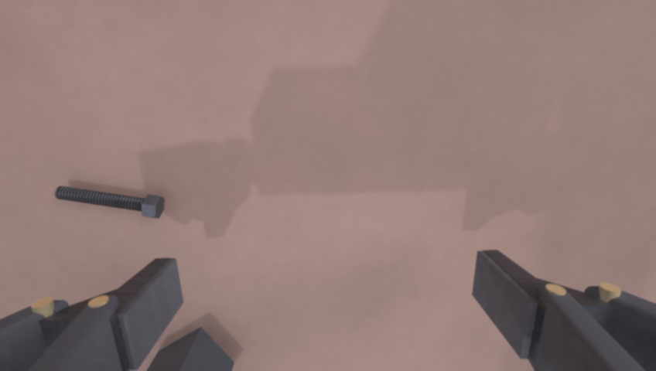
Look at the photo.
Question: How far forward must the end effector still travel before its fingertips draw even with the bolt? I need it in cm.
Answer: That'd be 2.4 cm.

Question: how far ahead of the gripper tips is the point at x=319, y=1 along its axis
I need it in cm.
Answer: About 2.8 cm along the axis.

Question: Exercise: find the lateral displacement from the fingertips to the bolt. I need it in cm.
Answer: I'd say 8.9 cm to the left.

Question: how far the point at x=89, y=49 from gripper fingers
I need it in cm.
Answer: Around 12.6 cm, I'd say.

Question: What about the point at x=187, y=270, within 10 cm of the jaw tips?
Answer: Yes

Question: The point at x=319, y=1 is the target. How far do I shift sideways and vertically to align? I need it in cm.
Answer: 0.3 cm to the left and 9.9 cm up in the end effector's frame.

